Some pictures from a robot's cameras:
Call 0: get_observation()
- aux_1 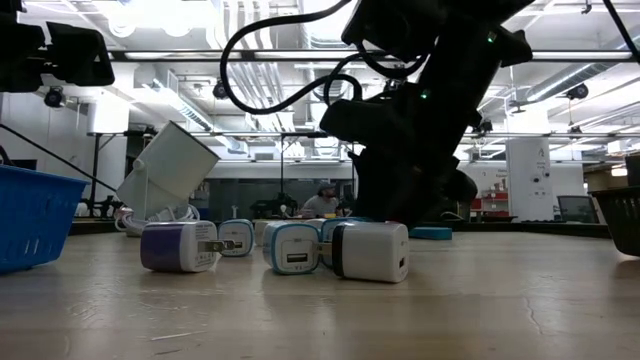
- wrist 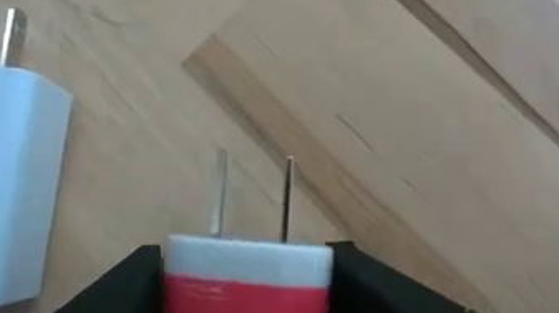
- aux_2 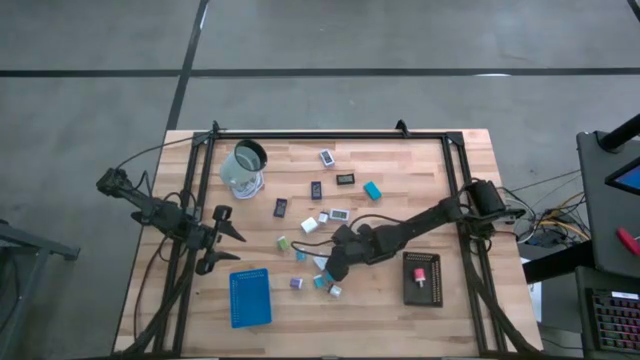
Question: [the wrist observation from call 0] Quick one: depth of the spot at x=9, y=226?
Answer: The camera is separated from the spot at x=9, y=226 by 96mm.

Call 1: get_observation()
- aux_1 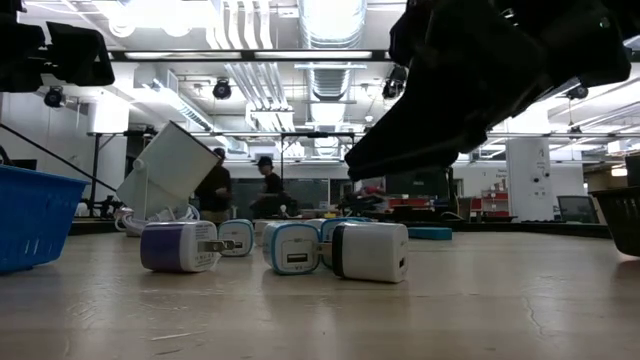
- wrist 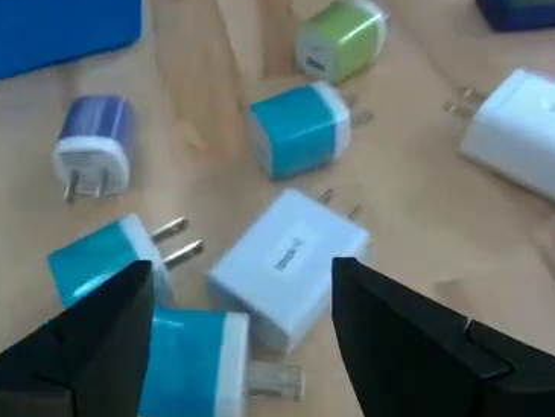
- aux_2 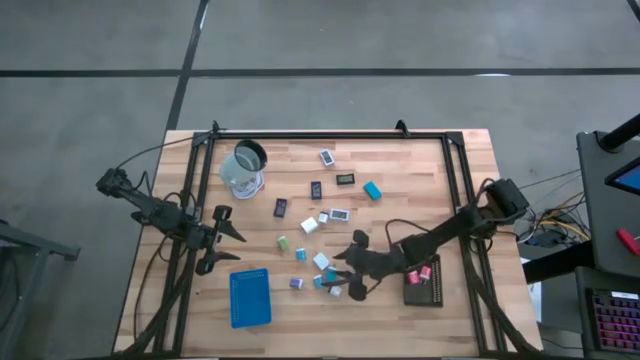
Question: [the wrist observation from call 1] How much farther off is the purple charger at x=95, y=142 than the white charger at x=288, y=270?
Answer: Seen from the camera, the purple charger at x=95, y=142 lies further off than the white charger at x=288, y=270 by about 25mm.

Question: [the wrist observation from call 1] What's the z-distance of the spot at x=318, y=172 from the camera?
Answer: The estimated depth of the spot at x=318, y=172 from the camera is 222mm.

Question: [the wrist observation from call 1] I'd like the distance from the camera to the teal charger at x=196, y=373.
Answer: The teal charger at x=196, y=373 lies at roughly 138mm from the camera.

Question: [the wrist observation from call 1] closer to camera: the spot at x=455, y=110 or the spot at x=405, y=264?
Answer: For the spot at x=455, y=110 versus the spot at x=405, y=264, closer to the camera is the spot at x=405, y=264.

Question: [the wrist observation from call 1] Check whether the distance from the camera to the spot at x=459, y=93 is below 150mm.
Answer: no

